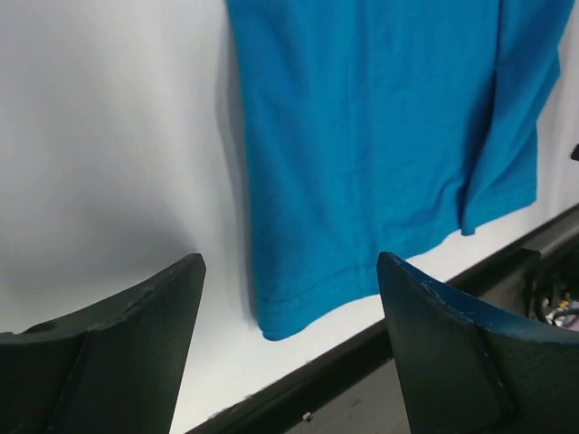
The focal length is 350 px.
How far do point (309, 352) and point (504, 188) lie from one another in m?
0.205

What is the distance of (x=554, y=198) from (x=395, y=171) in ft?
0.861

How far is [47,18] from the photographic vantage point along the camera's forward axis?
0.349ft

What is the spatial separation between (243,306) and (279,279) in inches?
0.89

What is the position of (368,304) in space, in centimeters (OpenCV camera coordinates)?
(4.9, 5.7, 22.8)

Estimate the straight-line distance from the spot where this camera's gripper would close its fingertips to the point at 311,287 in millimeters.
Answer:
40

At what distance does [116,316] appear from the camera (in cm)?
8.2

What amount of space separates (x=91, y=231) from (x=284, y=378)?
13.3cm

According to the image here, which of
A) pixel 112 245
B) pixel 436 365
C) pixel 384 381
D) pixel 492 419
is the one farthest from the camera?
pixel 384 381

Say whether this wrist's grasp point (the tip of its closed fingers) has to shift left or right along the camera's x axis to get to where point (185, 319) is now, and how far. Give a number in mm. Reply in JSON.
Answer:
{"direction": "left", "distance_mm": 36}

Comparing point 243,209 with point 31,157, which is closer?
point 31,157

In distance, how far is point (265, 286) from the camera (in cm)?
16.7

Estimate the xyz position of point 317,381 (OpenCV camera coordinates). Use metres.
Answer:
(0.017, 0.106, 0.225)

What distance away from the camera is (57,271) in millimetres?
123

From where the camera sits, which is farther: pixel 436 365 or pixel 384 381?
pixel 384 381

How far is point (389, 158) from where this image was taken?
0.206 m

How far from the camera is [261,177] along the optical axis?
15.4 cm

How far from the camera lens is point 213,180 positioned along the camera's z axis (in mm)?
149

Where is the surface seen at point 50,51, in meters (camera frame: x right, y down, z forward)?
(-0.075, -0.051, 0.109)

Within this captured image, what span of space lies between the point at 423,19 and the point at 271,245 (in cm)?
15.2

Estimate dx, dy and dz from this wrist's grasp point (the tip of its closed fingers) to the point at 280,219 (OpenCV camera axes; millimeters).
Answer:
(-3, -16, 14)

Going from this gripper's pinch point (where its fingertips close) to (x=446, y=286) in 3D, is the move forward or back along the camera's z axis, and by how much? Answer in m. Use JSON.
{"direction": "back", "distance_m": 0.046}

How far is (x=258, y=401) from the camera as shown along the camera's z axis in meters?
0.194

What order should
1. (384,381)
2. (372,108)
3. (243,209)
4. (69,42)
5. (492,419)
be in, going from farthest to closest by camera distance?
(384,381)
(372,108)
(243,209)
(69,42)
(492,419)

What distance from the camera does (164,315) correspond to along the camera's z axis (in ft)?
0.347

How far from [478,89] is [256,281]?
0.663ft

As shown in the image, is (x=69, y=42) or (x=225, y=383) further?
(x=225, y=383)
